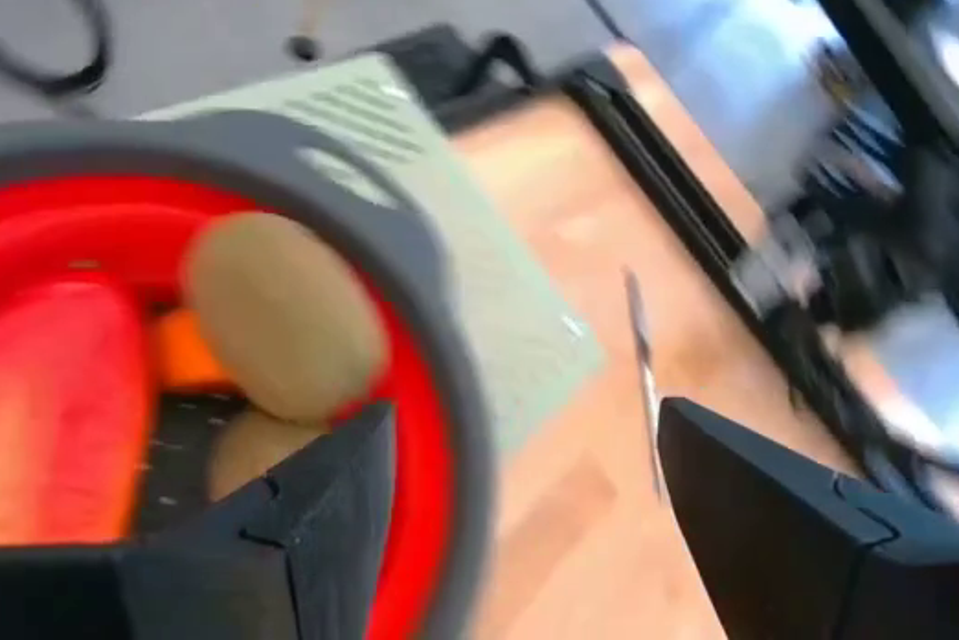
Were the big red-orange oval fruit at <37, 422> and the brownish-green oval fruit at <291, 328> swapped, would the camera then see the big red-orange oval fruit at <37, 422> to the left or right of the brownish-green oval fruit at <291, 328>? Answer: Right
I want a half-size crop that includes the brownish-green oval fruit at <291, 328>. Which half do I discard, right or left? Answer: Right
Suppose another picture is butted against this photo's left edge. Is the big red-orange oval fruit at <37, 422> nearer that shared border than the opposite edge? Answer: Yes
